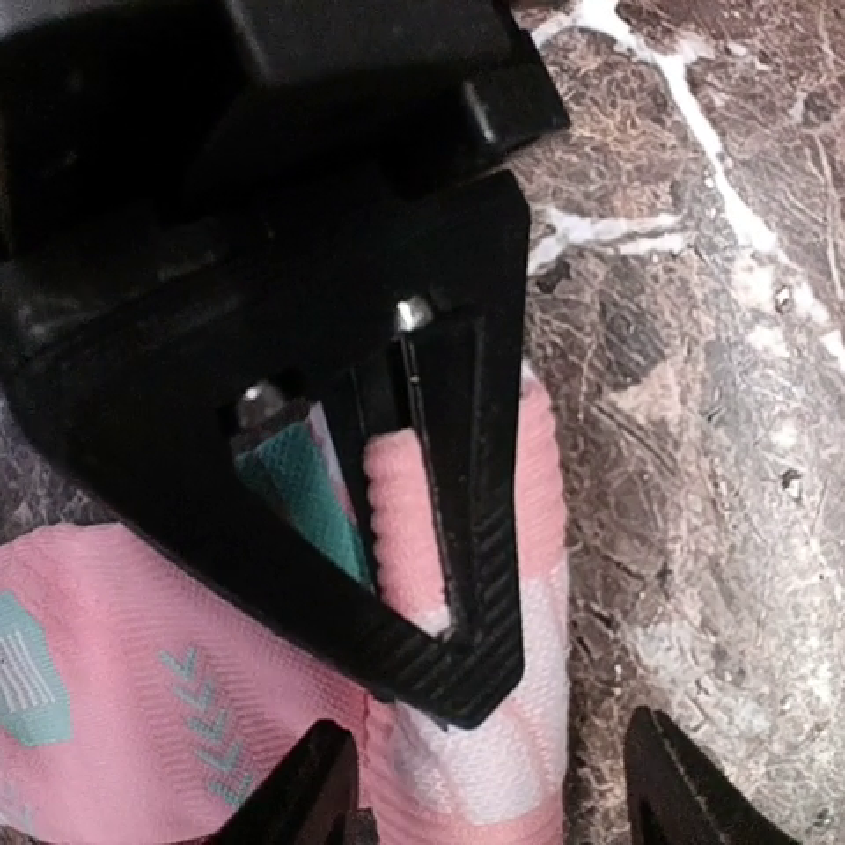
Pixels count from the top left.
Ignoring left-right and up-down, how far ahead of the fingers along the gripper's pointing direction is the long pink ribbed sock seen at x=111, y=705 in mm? 19 mm
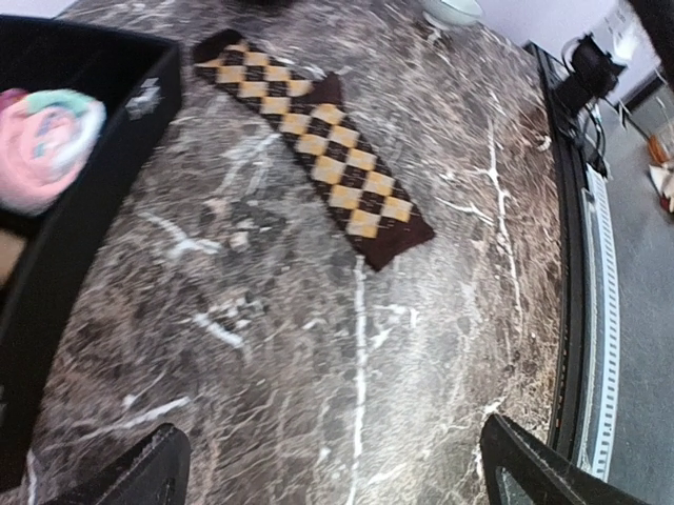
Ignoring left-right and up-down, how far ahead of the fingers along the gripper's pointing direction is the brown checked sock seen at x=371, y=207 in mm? 236 mm
